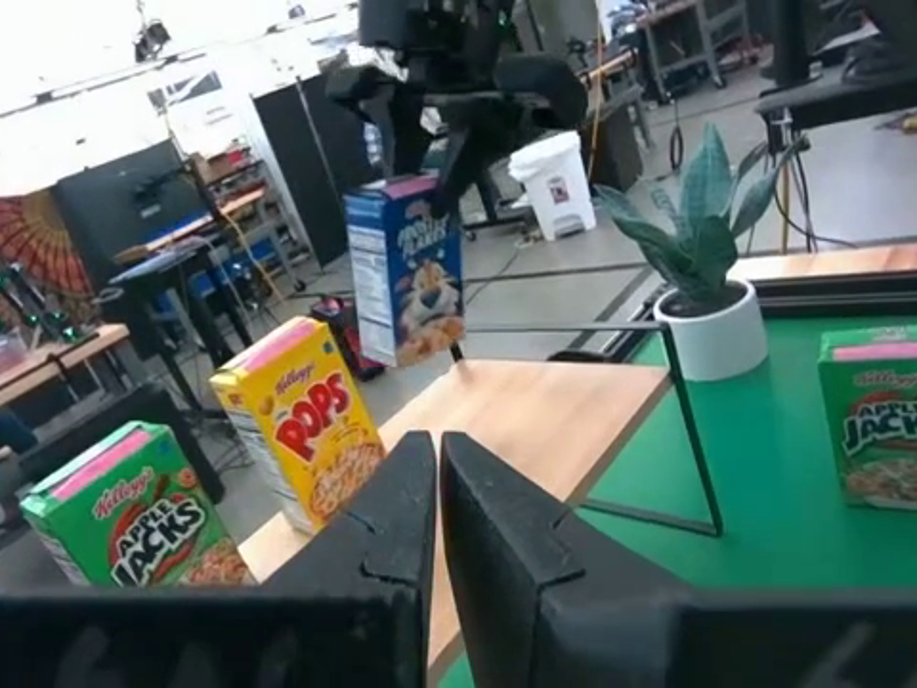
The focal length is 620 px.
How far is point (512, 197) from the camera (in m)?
4.946
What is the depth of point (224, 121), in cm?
555.3
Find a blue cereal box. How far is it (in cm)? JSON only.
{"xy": [402, 239], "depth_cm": 41.5}
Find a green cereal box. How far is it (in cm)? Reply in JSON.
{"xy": [895, 369], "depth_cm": 37.9}
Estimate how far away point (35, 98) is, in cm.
464.7
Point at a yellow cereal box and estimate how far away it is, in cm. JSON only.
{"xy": [287, 390], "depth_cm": 37.9}
